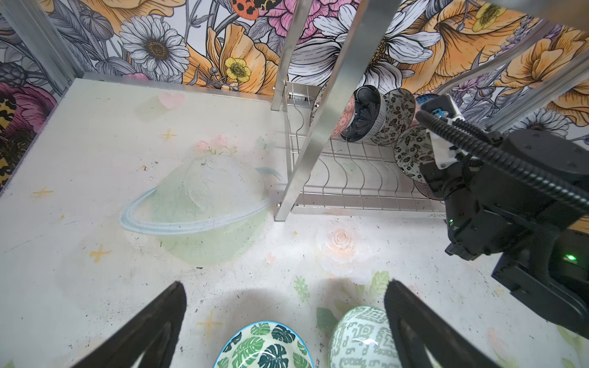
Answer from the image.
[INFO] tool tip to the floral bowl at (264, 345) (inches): 9.8
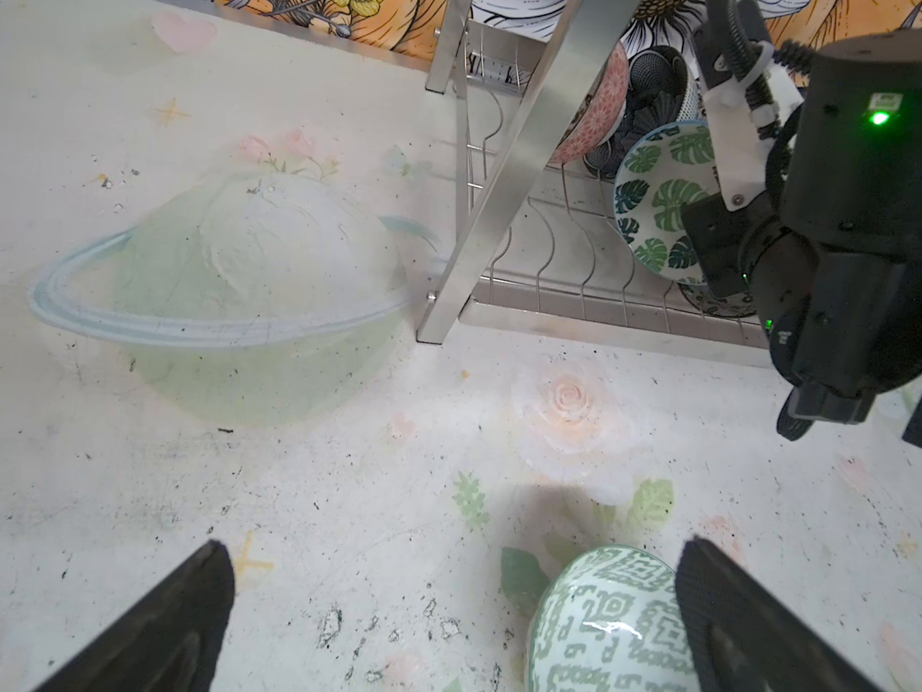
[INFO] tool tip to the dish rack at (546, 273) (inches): 11.1
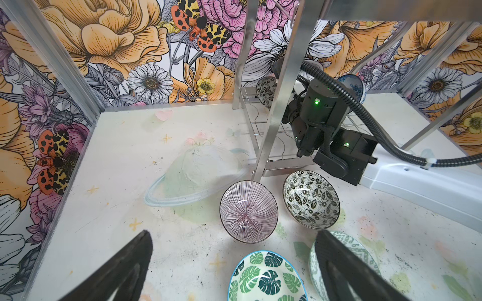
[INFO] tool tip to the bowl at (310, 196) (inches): 14.0
